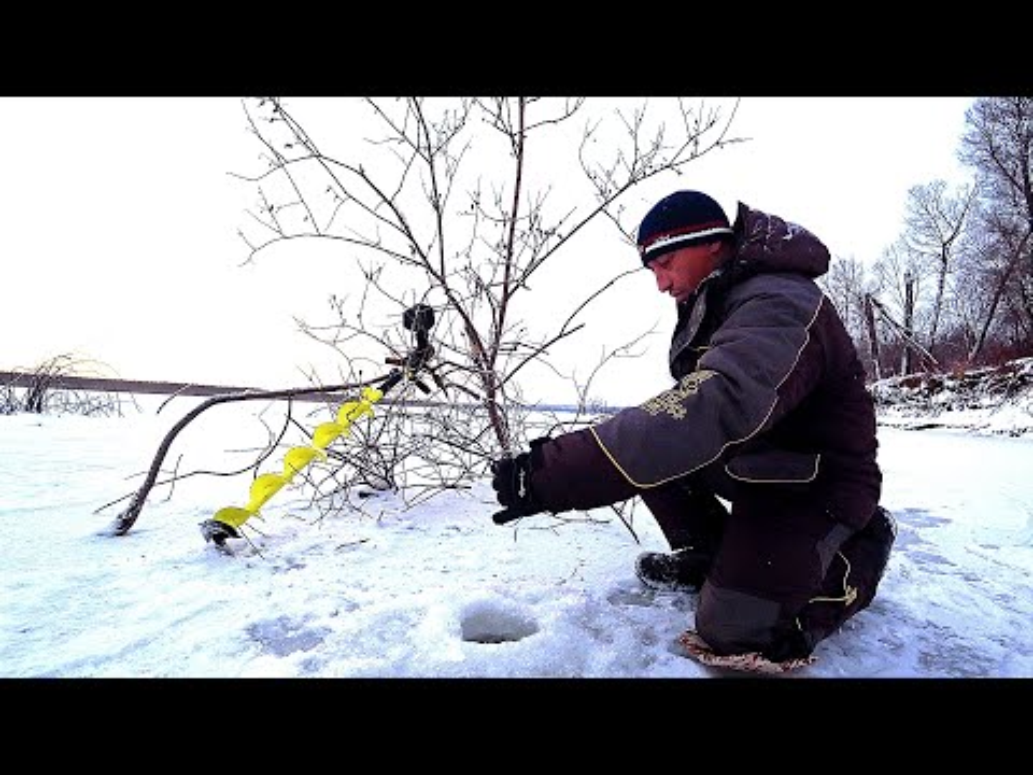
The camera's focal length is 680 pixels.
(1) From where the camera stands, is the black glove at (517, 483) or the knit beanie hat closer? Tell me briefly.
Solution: Closer: the black glove
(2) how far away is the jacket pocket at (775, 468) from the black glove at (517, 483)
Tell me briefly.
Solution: Approximately 55 centimeters.
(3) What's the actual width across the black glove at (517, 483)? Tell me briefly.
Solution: It measures about 11 centimeters.
